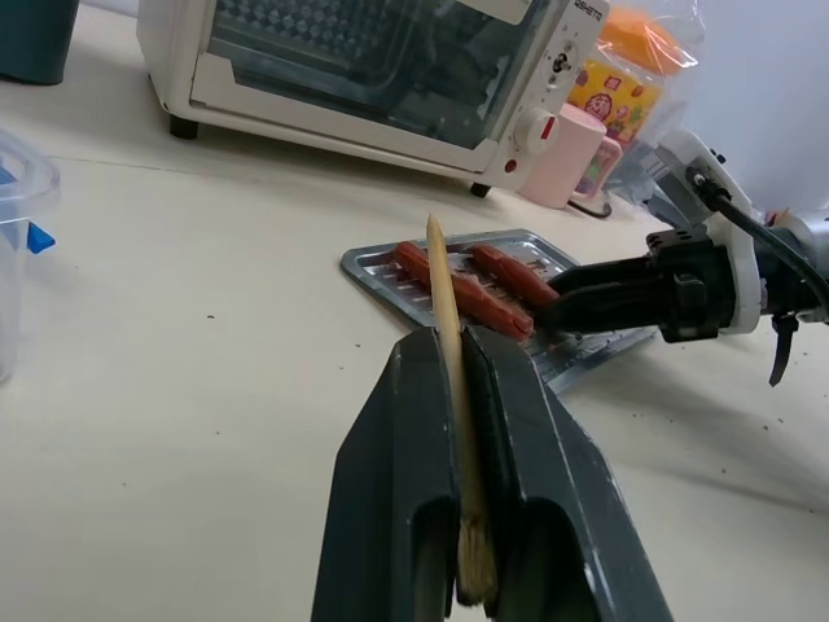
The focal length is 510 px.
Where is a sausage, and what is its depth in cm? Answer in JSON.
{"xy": [520, 279], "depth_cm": 32.1}
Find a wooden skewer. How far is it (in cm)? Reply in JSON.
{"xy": [476, 551], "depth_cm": 6.5}
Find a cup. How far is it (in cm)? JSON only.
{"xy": [583, 156], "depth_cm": 56.1}
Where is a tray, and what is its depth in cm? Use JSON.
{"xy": [565, 357], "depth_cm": 28.9}
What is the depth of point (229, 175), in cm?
32.4
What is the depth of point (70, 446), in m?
0.139
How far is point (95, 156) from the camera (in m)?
0.279
